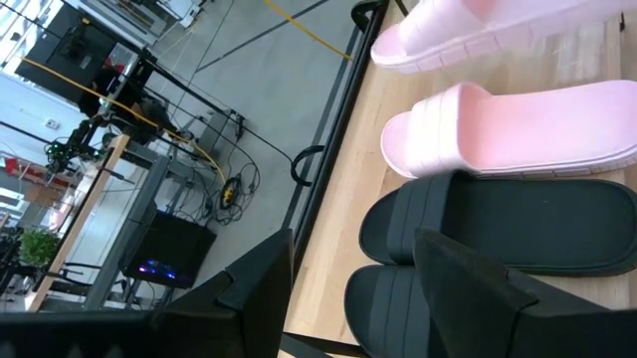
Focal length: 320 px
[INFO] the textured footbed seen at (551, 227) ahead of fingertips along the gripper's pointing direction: 130 mm.
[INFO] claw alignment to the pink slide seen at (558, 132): Right by 197 mm / up by 1 mm.
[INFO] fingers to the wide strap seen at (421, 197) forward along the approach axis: 192 mm.
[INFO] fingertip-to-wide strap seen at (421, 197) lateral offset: Right by 86 mm.
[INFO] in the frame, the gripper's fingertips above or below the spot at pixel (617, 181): Below.
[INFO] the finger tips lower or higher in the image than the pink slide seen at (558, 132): Lower.
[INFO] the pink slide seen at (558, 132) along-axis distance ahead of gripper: 181 mm.
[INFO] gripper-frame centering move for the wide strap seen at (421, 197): Right by 86 mm / down by 65 mm.
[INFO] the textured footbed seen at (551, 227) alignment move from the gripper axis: Right by 173 mm / down by 65 mm.
